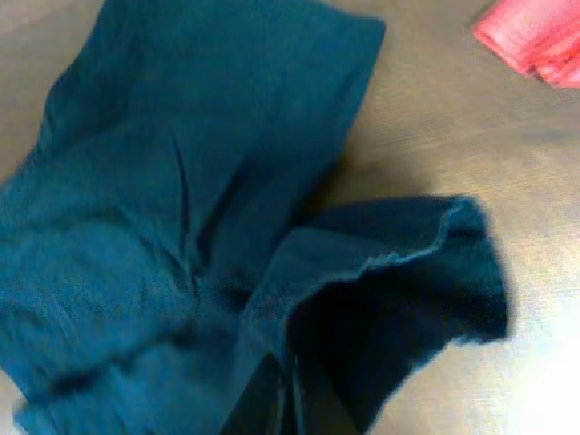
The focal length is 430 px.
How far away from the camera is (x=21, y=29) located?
48.2cm

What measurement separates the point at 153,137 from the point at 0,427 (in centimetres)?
36.4

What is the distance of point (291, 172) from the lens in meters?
0.364

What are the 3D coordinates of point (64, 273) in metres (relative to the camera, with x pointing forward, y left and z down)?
(0.430, 0.227, 0.056)

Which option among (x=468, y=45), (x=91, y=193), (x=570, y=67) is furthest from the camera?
(x=91, y=193)

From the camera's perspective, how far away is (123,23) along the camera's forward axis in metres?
0.425

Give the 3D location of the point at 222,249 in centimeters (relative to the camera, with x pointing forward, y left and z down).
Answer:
(37.8, 5.9, 2.8)

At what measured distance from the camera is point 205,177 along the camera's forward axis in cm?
38.7

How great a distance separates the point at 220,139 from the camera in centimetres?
38.7

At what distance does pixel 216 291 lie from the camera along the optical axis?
37.7 centimetres

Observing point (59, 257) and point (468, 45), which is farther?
point (59, 257)

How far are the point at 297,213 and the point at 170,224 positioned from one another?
0.121 metres

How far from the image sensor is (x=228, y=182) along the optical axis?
0.381m

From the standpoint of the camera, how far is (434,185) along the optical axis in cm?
33.9

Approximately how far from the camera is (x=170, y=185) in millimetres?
397

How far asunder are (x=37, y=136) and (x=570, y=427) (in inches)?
21.61

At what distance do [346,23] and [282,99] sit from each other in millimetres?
82

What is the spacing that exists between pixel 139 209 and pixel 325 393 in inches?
14.49

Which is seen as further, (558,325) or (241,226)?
(241,226)

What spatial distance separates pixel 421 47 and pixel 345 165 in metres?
0.112

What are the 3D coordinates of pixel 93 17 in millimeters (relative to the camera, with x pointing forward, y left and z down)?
(451, 207, -211)

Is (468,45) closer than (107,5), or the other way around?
(468,45)

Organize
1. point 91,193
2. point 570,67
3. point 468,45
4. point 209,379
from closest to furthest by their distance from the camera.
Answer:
point 570,67
point 468,45
point 209,379
point 91,193
